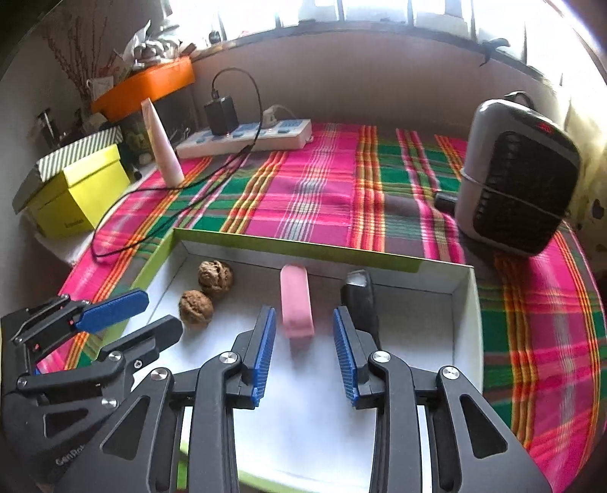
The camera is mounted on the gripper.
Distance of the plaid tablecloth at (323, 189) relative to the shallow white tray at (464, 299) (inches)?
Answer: about 7.2 in
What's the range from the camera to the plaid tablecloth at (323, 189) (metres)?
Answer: about 0.251 m
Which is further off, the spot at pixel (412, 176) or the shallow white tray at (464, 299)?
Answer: the spot at pixel (412, 176)
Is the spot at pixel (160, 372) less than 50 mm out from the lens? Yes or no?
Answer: no
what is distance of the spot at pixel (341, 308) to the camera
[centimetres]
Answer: about 11.7 cm
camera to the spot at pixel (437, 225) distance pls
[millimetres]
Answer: about 197 mm
